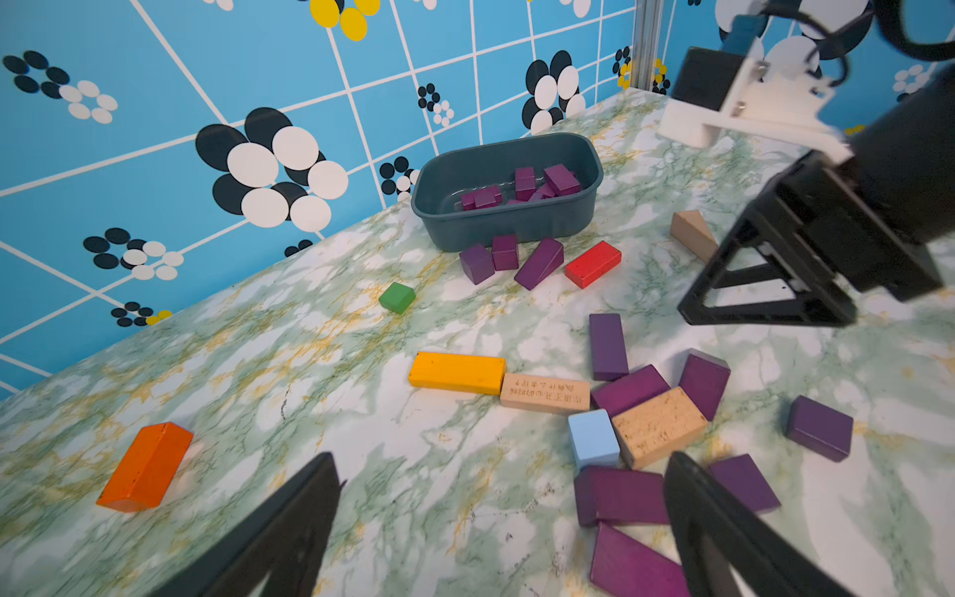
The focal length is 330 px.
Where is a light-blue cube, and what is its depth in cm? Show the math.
Location: (592, 430)
Edge pixels: (572, 444), (615, 436)
Apparent size = √((615 - 572)² + (444 - 436)²) = 44 px
Physical size ≈ 3.2 cm
Depth = focal length · physical size / apparent size = 330 · 3.2 / 44 = 24.0 cm
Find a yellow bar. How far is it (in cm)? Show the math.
Location: (439, 371)
Edge pixels: (412, 367), (503, 377)
Apparent size = √((503 - 412)² + (377 - 367)²) = 92 px
Physical size ≈ 9.0 cm
Depth = focal length · physical size / apparent size = 330 · 9.0 / 92 = 32.3 cm
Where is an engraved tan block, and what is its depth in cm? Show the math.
Location: (664, 424)
Edge pixels: (621, 446), (697, 408)
Apparent size = √((697 - 621)² + (446 - 408)²) = 85 px
Physical size ≈ 6.3 cm
Depth = focal length · physical size / apparent size = 330 · 6.3 / 85 = 24.5 cm
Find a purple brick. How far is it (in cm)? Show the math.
Location: (817, 426)
Edge pixels: (811, 450), (830, 407)
Apparent size = √((830 - 811)² + (450 - 407)²) = 47 px
Physical size ≈ 3.2 cm
Depth = focal length · physical size / apparent size = 330 · 3.2 / 47 = 22.5 cm
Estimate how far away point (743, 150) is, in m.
0.501
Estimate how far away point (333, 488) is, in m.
0.096
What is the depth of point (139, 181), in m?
0.392
